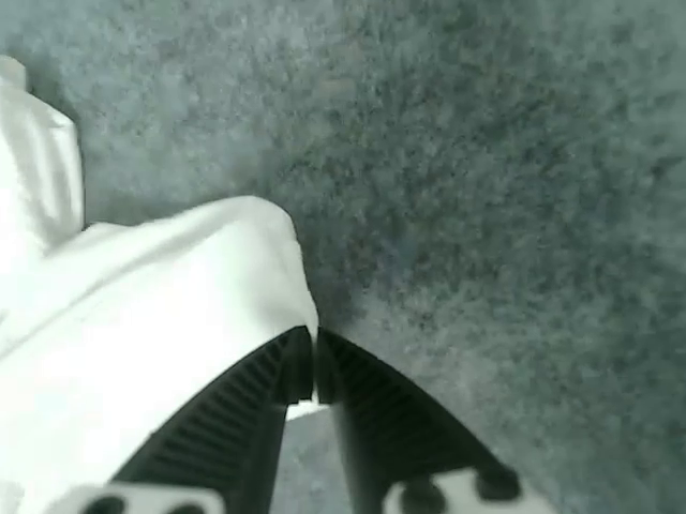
<question>Out of the point at (241,428) and the point at (473,247), which one is the farther away? Return JSON.</question>
<answer>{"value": "point at (473,247)"}</answer>
<question>The point at (592,386) closer than 10 in to the lens? Return JSON.</question>
<answer>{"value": true}</answer>
<question>What's the distance to the point at (465,172) from the camera position in inches? A rough figure will do. Return JSON.</question>
<answer>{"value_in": 5}</answer>
<question>Estimate how far from the lens the point at (253,223) is. (Unit: inches) A rough figure will do. Return JSON.</question>
<answer>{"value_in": 5}</answer>
<question>Can you tell how far the point at (384,181) is from the camera in inches? A rough figure will do. Return JSON.</question>
<answer>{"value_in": 5}</answer>
<question>Tell me how far into the scene the point at (45,111) sits, measured from the camera. (Unit: inches) A rough figure will do. Return JSON.</question>
<answer>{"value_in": 6}</answer>
